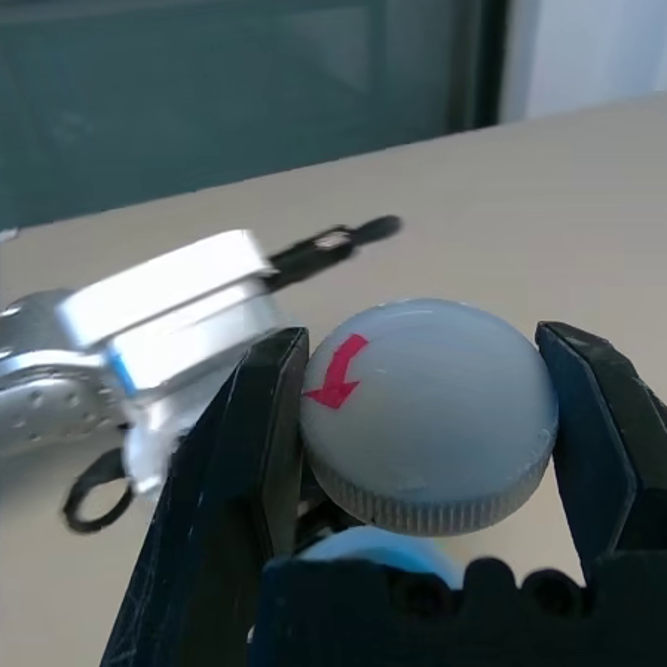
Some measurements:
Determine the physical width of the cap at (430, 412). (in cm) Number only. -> 5.0
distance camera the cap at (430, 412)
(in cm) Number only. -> 11.2
